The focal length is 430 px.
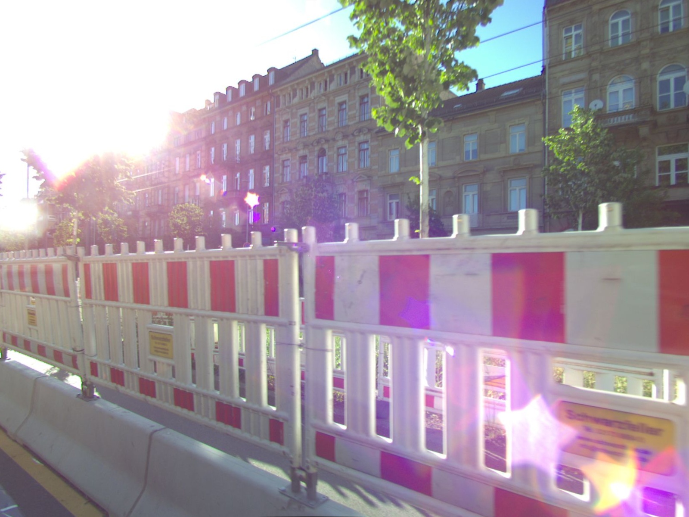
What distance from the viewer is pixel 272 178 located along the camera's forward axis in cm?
4176

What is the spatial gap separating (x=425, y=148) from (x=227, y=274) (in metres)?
43.4

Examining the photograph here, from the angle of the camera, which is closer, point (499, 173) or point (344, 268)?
point (499, 173)

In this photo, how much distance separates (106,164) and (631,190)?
21622mm

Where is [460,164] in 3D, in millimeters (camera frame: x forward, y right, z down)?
(30236, 7930, -6282)

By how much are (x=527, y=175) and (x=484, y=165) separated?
113 inches

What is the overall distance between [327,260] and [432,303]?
23.7m

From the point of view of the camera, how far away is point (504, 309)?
1264cm

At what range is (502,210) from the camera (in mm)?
28406

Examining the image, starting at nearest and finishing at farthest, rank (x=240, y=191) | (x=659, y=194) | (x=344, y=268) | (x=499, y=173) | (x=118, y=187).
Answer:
(x=118, y=187) < (x=659, y=194) < (x=499, y=173) < (x=344, y=268) < (x=240, y=191)

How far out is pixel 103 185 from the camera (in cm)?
1078

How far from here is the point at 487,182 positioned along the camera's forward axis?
95.4 ft

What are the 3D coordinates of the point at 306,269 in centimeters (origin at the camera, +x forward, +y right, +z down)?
(3832, -345, 100)

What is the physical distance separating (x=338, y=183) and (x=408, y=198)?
22.4ft

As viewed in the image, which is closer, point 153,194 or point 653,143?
point 653,143

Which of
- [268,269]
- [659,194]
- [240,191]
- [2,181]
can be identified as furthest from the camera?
[240,191]

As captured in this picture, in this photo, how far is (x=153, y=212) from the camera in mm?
53499

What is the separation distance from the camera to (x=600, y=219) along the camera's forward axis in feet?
70.3

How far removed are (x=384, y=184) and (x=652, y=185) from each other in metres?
17.6

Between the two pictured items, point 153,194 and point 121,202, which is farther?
point 153,194

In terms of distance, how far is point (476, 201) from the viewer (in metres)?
30.0

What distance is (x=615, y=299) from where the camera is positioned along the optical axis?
463 inches

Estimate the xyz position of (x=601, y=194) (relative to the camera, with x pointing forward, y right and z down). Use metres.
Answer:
(12.48, 7.12, -1.71)
